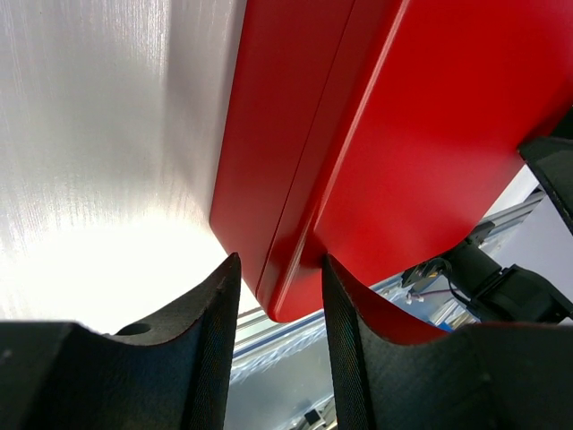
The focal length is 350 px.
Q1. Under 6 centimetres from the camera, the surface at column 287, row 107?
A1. no

